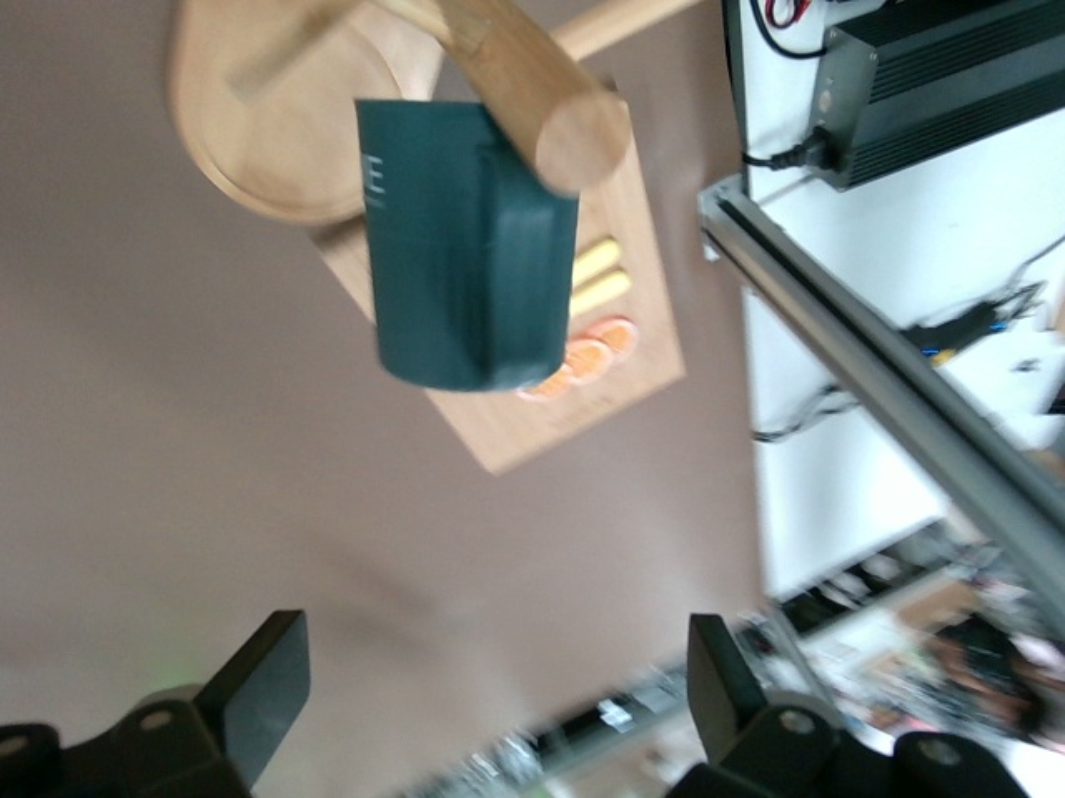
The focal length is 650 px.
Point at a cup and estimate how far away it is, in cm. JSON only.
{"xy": [458, 250], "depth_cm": 18.6}
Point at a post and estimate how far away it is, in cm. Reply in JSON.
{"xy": [541, 100], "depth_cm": 14.3}
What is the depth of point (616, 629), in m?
1.249
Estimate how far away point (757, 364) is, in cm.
77.3
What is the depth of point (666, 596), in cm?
122.3
